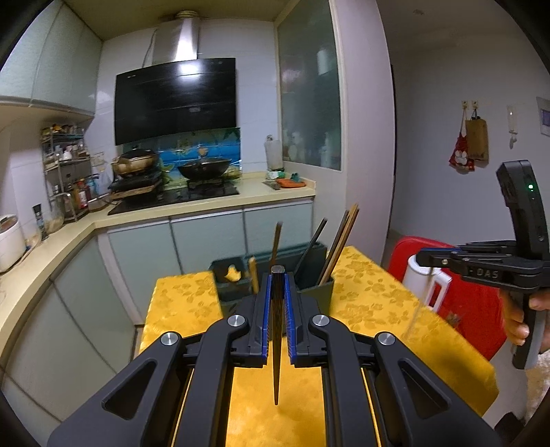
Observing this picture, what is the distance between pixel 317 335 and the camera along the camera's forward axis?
0.240ft

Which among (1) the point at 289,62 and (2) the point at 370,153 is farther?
(1) the point at 289,62

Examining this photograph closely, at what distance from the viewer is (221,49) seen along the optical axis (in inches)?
43.08

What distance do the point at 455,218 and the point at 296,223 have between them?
153.6 cm

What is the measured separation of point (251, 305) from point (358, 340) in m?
0.049

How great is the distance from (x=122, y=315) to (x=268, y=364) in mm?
1091

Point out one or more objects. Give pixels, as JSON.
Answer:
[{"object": "chopstick", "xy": [277, 344]}]

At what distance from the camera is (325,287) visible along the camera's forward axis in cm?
36.1

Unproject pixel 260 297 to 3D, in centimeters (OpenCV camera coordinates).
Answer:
(-0.6, 3.3, 9.6)

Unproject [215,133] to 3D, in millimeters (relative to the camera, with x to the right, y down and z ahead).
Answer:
(-411, -662, 1336)

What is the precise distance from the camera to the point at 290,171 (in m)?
1.376

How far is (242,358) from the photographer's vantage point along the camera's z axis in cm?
6.4

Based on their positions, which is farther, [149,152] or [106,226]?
[149,152]

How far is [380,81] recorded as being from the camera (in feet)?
2.340

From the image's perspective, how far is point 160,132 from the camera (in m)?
1.103

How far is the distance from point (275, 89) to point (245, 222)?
1057mm

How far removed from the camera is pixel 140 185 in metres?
0.931

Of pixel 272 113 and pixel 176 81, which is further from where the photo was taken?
pixel 272 113
